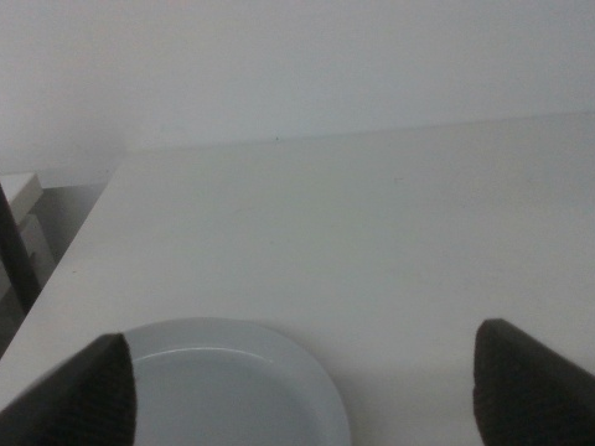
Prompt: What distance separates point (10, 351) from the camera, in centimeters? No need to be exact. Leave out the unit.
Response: 37

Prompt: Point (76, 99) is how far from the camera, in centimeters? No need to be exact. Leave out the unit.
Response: 60

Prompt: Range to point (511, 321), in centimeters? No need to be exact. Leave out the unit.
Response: 34

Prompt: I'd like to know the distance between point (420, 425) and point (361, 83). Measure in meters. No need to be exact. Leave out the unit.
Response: 0.39

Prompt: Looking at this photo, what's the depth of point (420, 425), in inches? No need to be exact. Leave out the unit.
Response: 11

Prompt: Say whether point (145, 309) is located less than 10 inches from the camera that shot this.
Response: no

